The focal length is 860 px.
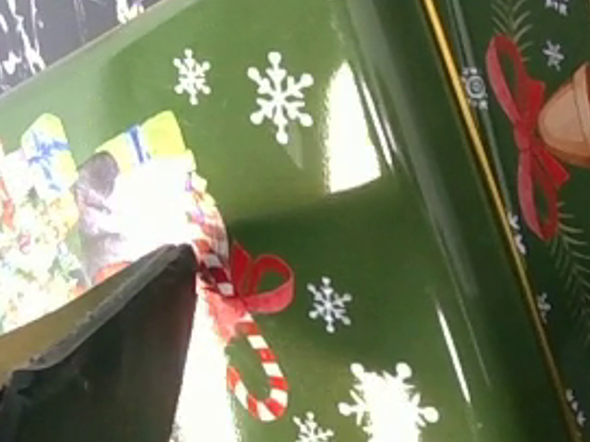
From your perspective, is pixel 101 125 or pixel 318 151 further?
pixel 101 125

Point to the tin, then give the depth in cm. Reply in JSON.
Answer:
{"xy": [575, 136], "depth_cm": 14.5}

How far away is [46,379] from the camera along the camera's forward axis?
0.314 ft

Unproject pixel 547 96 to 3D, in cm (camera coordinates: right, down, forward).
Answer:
(4.3, -2.1, 14.1)

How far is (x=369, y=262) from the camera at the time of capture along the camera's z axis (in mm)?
130

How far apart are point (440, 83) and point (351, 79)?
0.014 metres

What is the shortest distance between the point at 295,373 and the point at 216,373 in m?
0.022

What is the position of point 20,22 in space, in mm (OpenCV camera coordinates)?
(-127, -93, 412)

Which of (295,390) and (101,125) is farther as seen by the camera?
(101,125)

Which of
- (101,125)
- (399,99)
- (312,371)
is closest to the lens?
(399,99)

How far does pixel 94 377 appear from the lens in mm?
108

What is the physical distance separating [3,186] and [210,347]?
0.244 feet

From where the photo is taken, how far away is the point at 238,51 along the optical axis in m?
0.138

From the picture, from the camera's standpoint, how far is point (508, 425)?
0.121 m

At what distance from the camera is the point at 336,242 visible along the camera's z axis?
133 millimetres

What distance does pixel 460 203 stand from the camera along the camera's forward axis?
4.81 inches

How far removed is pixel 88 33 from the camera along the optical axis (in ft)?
1.168

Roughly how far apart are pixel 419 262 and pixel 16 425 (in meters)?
0.058
